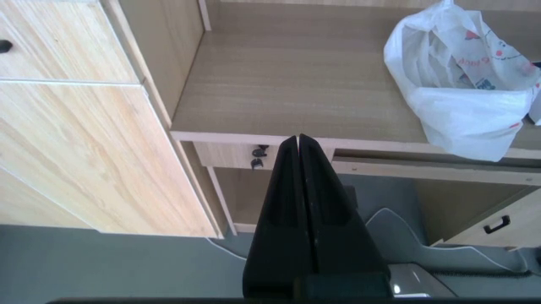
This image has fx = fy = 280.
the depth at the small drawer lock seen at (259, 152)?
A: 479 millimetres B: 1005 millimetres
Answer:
A
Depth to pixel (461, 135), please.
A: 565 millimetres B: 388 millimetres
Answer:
B
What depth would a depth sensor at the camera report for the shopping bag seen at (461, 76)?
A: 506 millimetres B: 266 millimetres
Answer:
A
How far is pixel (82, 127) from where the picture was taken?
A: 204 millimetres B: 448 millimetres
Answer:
B
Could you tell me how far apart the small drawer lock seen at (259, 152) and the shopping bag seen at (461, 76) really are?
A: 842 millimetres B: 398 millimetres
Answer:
B
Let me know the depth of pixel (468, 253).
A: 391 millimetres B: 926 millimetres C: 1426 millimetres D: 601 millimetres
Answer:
B
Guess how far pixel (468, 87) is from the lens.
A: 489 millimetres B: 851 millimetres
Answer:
A
